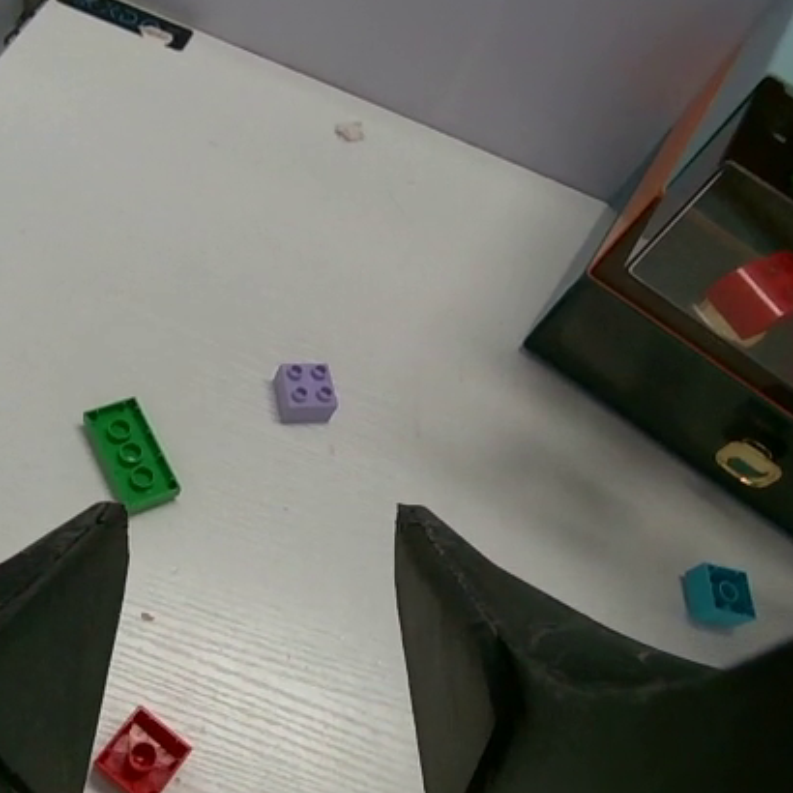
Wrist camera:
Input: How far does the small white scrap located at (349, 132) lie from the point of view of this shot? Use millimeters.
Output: 631 mm
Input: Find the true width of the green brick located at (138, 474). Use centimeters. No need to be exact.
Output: 4 cm
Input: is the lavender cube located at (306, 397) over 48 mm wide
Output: no
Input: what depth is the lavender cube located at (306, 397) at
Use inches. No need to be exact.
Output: 18 in
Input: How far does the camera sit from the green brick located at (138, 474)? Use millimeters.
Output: 422 mm
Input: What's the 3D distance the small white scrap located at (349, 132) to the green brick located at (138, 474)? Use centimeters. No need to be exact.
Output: 37 cm
